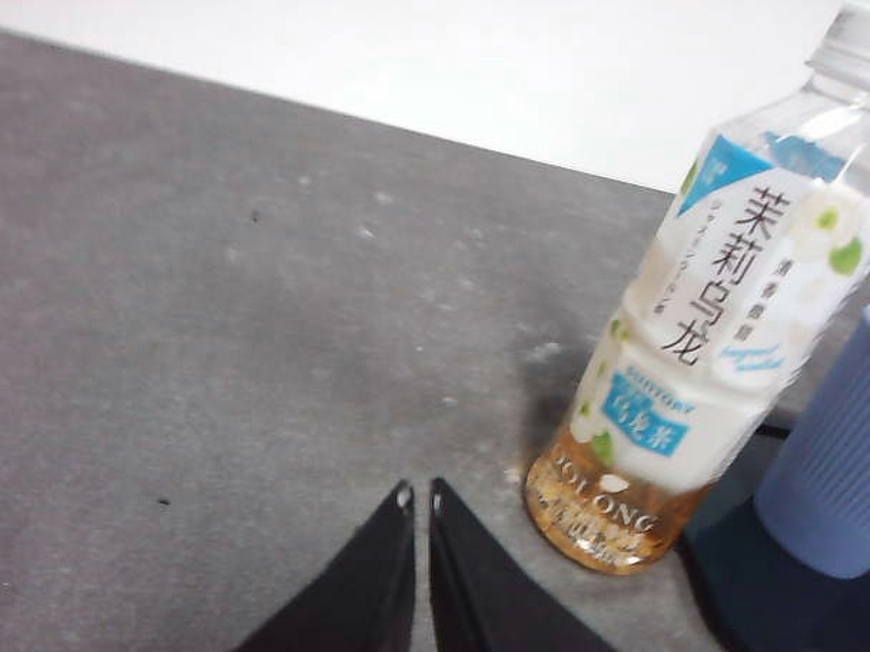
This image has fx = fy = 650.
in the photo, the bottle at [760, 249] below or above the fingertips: above
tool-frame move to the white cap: 0.117 meters right; 0.083 meters up; 0.094 meters forward
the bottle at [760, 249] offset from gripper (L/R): 0.099 meters right
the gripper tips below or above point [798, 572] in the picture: above
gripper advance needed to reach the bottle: 0.085 meters
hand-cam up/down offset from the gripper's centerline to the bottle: 0.030 meters up
